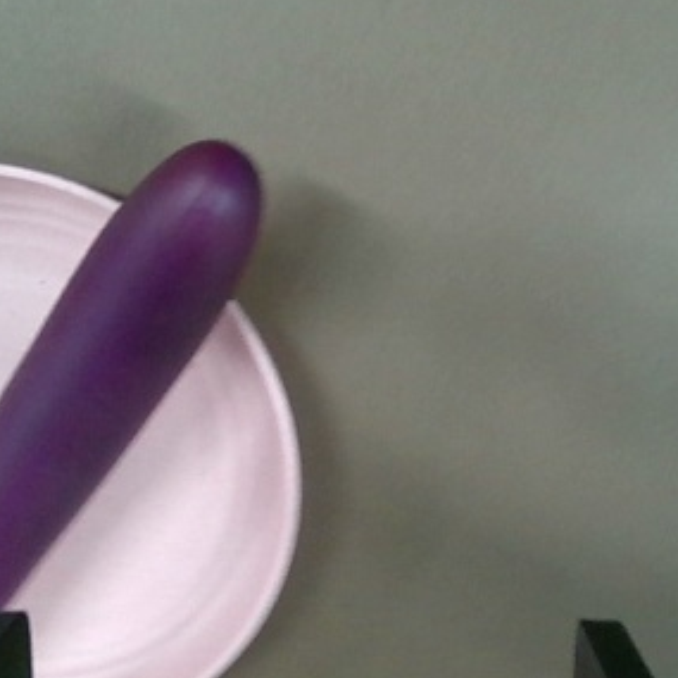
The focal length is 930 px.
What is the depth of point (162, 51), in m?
0.287
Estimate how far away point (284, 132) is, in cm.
29.2
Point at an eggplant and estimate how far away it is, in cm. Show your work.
Pixel: (79, 410)
Endpoints: (5, 387), (120, 458)
Span in pixels = √((120 - 5)² + (458 - 387)²) = 135 px
Real span ≈ 3.8 cm
Depth = focal length × real span / span in pixels = 930 × 3.8 / 135 = 26.2 cm
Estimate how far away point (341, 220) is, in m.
0.298
